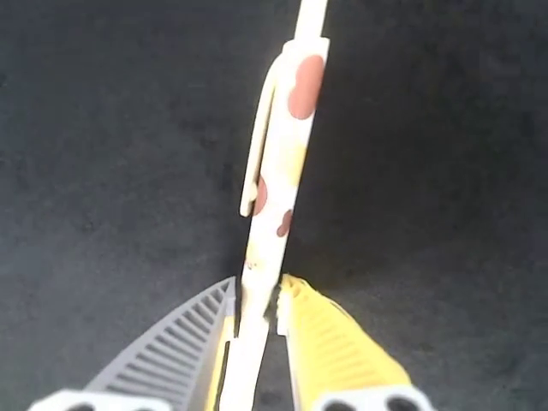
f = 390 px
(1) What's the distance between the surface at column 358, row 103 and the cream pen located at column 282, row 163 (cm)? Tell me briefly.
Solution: Close to 3.1 cm.
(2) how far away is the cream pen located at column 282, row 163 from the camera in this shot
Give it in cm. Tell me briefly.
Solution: Depth: 13.3 cm.
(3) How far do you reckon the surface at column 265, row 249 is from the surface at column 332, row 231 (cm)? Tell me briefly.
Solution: Straight line: 2.6 cm.
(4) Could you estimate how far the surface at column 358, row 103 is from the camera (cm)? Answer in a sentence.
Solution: The surface at column 358, row 103 sits about 12.7 cm away.
